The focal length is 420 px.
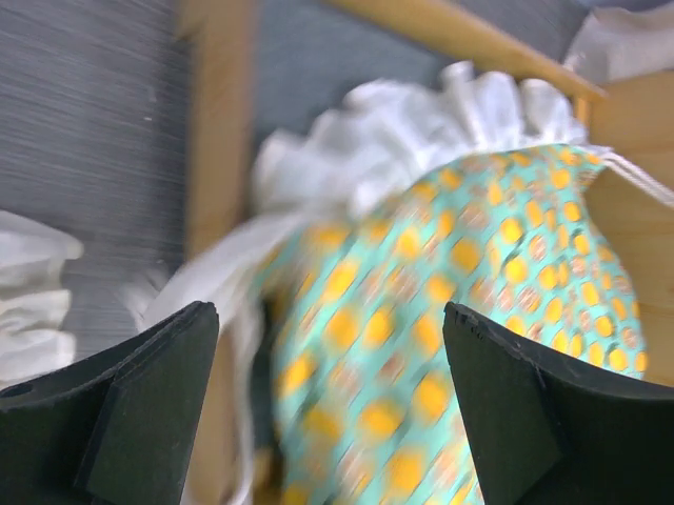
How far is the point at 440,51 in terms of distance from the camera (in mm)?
367

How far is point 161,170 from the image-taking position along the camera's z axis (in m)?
0.299

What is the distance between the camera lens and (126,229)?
288 mm

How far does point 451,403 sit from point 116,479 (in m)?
0.213

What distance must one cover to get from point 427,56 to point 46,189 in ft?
1.022

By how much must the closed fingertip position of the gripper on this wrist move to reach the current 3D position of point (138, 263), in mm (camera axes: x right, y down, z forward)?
(-139, -12, 144)

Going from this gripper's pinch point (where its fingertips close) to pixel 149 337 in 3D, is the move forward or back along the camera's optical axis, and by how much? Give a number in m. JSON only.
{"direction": "back", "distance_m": 0.048}

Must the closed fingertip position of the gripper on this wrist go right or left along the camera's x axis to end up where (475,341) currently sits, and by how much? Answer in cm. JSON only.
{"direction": "right", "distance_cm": 4.1}

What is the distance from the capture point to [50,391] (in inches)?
2.59

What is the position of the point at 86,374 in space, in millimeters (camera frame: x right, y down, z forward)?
(-48, 23, 78)

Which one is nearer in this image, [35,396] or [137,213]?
[35,396]

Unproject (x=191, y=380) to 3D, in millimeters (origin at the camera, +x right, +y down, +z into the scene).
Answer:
(-42, 36, 118)

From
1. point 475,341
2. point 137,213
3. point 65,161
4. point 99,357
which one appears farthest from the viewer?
point 137,213

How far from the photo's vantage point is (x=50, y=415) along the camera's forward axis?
60 millimetres

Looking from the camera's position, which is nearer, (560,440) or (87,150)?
(560,440)

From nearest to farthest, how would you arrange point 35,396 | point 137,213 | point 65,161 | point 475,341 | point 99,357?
point 35,396 < point 99,357 < point 475,341 < point 65,161 < point 137,213

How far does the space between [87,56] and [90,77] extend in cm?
1.3

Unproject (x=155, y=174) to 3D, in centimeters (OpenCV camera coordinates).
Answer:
(-13.2, -5.8, 29.7)

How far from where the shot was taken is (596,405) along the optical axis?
6.1 cm

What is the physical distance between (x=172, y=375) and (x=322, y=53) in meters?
0.263

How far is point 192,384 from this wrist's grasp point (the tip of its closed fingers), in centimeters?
5.3

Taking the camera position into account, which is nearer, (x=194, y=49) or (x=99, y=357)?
(x=99, y=357)

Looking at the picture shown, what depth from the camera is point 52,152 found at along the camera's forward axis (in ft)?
0.851

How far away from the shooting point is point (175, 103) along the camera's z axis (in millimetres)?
302

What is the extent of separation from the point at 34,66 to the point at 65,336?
0.547ft

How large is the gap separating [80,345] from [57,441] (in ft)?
0.826

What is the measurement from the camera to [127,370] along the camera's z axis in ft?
0.272
